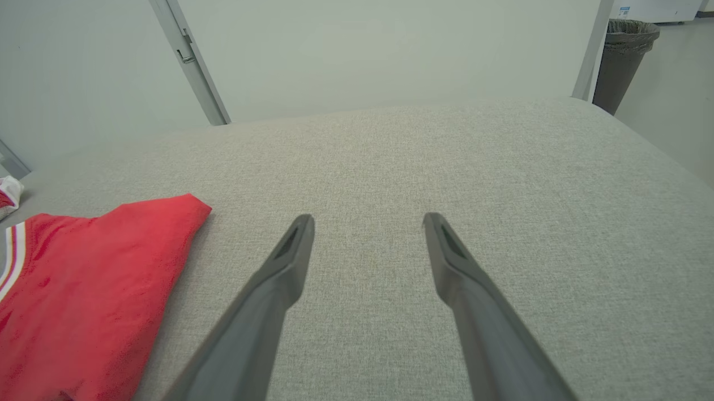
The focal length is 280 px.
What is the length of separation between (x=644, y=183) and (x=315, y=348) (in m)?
0.33

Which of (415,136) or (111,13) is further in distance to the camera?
(111,13)

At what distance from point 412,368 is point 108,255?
0.815ft

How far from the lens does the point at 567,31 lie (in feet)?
1.91

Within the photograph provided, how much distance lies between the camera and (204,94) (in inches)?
30.49

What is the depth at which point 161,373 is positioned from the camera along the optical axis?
7.53 inches

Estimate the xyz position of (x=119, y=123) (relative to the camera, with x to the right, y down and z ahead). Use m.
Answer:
(-0.743, -0.242, 0.857)

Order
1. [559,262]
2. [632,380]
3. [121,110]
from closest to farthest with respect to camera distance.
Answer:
[632,380], [559,262], [121,110]

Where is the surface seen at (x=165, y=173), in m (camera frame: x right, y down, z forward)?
(-0.248, -0.035, 0.360)

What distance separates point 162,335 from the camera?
0.675ft

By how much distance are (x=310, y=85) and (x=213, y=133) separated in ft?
1.14

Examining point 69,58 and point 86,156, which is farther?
point 69,58

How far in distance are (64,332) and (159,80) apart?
2.591 ft

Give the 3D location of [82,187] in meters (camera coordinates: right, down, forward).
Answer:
(-0.377, -0.018, 0.373)

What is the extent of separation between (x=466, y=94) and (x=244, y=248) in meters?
0.66

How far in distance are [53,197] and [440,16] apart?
0.76 meters

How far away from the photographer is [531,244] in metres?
0.21

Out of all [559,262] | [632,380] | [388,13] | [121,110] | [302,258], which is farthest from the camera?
[121,110]

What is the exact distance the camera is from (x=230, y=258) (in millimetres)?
239

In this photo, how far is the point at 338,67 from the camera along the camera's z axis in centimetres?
69.2

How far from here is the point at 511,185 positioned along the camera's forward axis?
0.26m

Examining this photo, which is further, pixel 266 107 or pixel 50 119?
pixel 50 119

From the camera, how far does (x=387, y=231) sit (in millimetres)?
239
